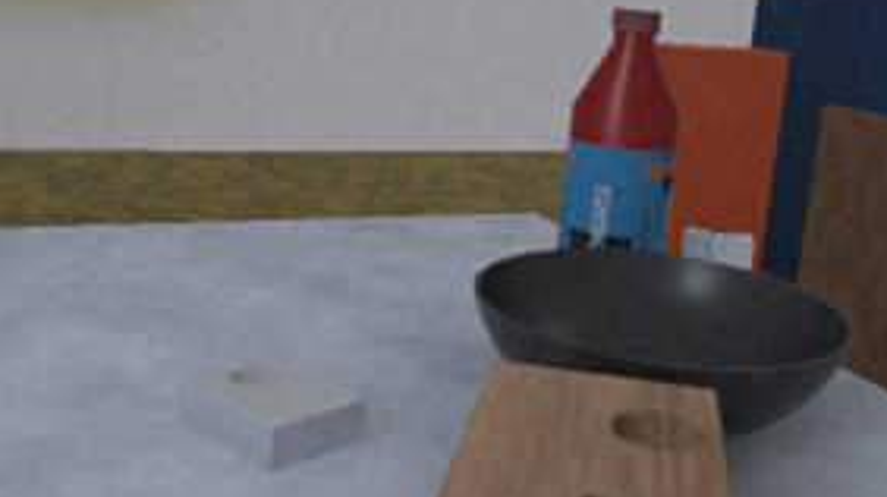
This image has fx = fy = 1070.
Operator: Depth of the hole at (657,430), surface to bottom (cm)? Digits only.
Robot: 1.1
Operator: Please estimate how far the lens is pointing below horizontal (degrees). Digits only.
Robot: 15
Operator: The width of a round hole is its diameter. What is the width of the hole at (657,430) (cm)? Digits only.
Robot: 3.7
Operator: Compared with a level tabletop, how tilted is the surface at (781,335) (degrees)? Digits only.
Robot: 57
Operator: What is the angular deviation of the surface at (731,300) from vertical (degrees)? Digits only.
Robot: 27
